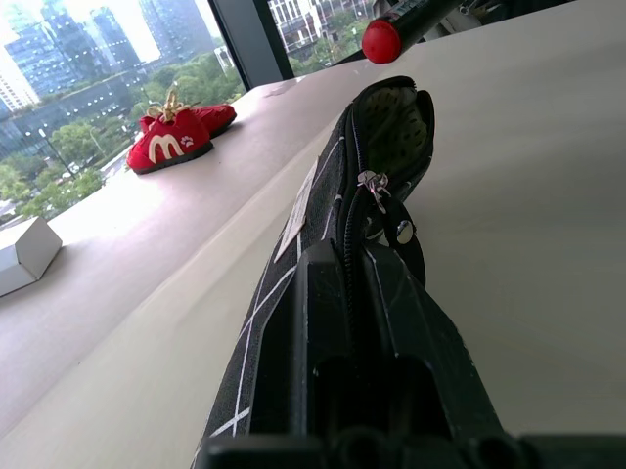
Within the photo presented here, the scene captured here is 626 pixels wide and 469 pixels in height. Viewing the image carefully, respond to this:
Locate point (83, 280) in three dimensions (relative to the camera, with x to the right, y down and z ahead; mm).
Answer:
(-184, 35, 315)

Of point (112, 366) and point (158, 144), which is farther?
point (158, 144)

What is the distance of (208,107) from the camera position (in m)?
0.534

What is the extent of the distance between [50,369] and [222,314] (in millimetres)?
112

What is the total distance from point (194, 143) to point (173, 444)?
383mm

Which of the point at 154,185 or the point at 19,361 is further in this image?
the point at 154,185

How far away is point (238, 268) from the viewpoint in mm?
251

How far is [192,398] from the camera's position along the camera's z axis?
6.93 inches

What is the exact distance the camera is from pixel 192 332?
21.5cm

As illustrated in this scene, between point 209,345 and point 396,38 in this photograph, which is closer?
point 396,38

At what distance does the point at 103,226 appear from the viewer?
403 mm

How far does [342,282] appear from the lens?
0.237 feet

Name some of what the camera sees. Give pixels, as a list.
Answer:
- open grid pouch (377, 166)

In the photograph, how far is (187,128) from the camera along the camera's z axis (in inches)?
18.47

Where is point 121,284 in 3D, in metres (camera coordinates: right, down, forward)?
(-0.139, 0.035, 0.287)

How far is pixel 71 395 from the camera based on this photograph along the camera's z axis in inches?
8.12

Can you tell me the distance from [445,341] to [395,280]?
0.56 inches

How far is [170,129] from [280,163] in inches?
6.88
